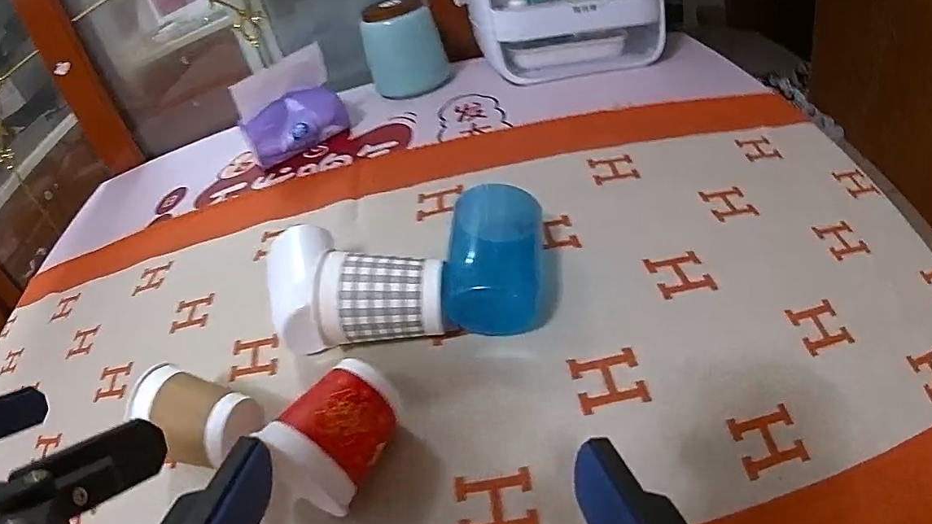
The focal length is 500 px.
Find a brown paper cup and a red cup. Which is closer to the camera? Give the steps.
Brown paper cup: at (202, 417), depth: about 29.5 cm
Red cup: at (338, 428), depth: about 26.7 cm
Depths: 26.7 < 29.5
Answer: red cup
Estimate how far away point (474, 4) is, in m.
0.56
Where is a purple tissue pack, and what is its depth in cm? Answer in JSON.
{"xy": [301, 120], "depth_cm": 60.1}
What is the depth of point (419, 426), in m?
0.32
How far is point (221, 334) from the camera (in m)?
0.43
